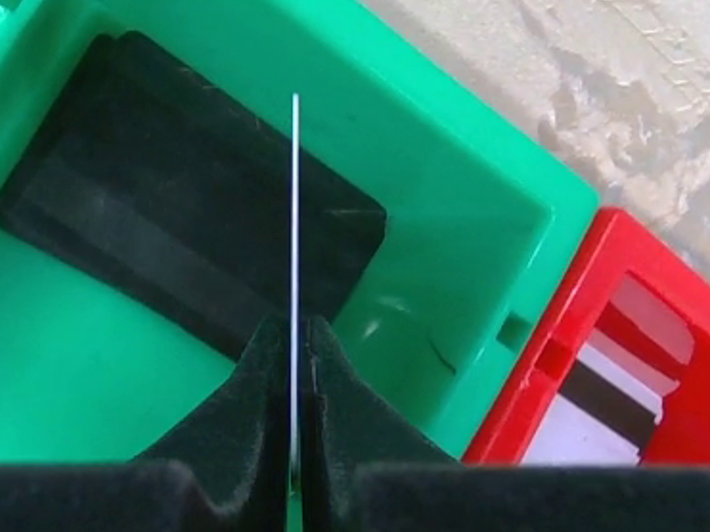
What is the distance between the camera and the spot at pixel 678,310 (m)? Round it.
Approx. 0.17 metres
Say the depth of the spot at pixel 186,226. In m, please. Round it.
Approx. 0.19 metres
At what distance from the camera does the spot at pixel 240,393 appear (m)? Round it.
Approx. 0.10 metres
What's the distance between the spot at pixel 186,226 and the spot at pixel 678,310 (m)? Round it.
Approx. 0.12 metres
